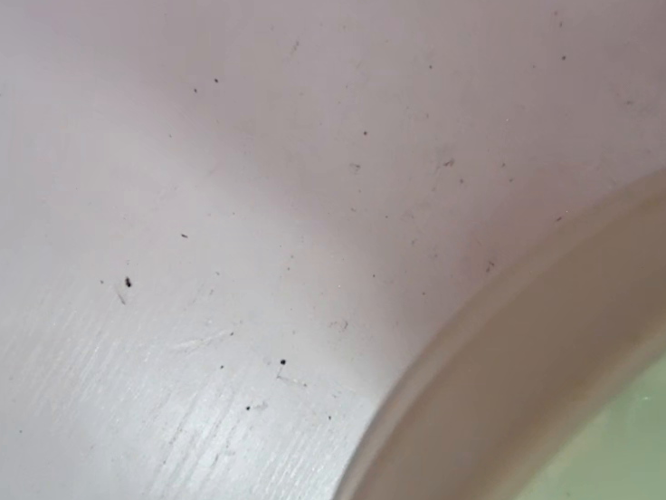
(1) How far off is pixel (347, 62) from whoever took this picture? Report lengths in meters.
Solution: 0.180 meters
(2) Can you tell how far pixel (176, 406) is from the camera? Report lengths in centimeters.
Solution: 19.4 centimeters
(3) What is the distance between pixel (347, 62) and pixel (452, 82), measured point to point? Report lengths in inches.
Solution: 1.2 inches
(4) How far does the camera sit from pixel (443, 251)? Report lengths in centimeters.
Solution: 18.2 centimeters
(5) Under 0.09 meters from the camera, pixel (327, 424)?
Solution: nope
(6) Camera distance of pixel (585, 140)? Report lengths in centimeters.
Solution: 17.6 centimeters
